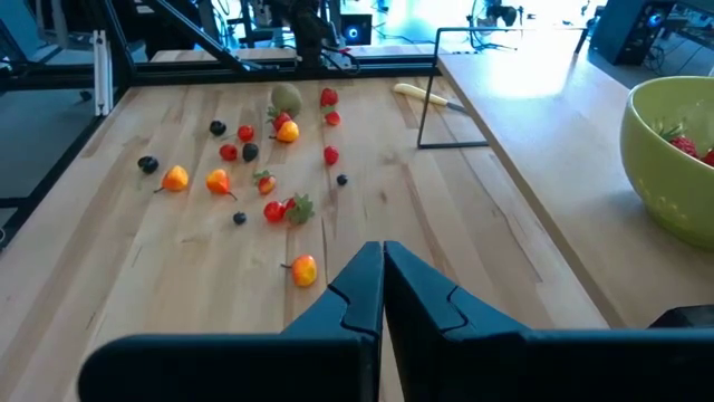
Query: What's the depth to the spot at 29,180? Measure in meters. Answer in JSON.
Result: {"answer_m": 0.501}
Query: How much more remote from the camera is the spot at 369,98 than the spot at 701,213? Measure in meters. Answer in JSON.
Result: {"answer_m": 0.484}
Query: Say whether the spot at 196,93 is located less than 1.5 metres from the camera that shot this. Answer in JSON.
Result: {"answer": true}
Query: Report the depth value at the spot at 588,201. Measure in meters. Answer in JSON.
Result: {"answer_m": 0.265}
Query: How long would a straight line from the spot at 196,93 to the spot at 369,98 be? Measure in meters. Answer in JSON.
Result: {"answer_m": 0.332}
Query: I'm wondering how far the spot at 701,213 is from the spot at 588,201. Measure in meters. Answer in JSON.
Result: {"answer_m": 0.068}
